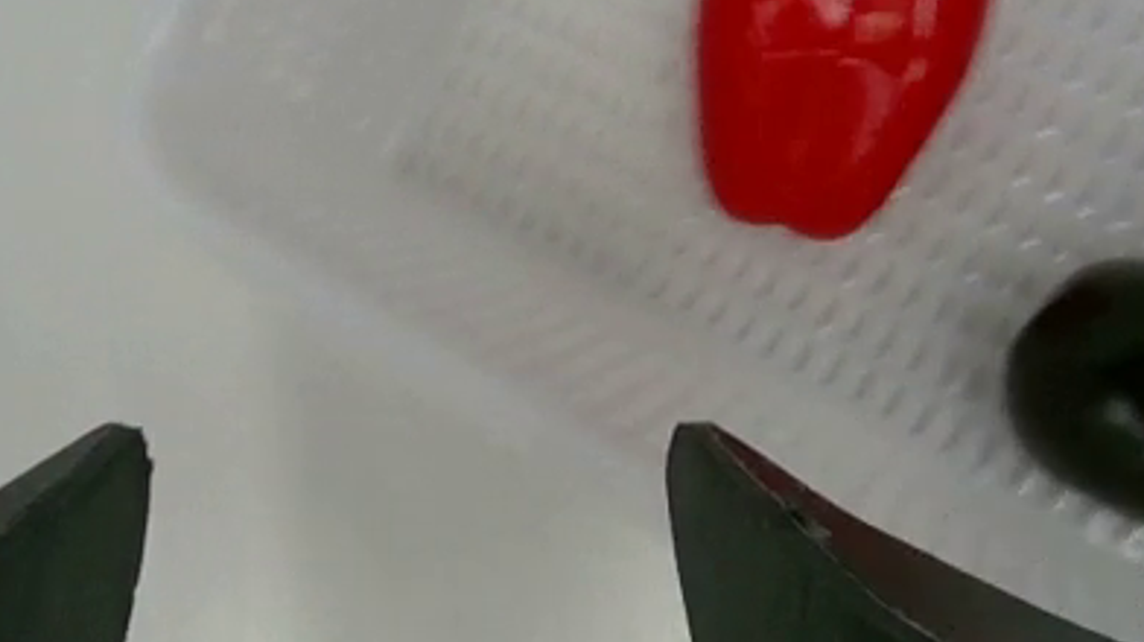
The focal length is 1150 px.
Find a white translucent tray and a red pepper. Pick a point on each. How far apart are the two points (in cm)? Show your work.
White translucent tray: at (418, 91), depth ≈ 39.9 cm
Red pepper: at (839, 4), depth ≈ 29.0 cm
Offset across the image ≈ 10.9 cm
Depth offset = 39.9 - 29.0 = 10.9 cm
Total distance = √(offset across the image² + depth offset²) = √(10.9² + 10.9²) = 15.4 cm
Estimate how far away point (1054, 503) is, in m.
0.316
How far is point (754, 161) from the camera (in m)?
0.289
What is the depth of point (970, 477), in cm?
32.5
